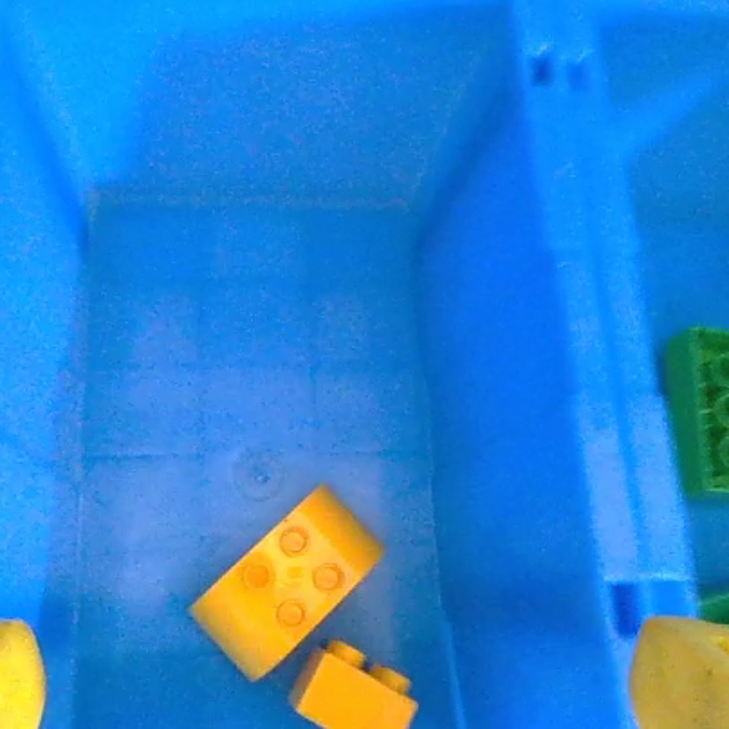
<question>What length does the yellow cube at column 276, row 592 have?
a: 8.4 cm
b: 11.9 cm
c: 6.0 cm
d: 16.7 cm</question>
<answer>c</answer>
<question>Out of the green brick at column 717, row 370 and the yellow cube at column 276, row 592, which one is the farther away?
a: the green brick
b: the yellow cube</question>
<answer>a</answer>
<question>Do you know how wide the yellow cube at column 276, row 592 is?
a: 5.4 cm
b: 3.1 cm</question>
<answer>b</answer>
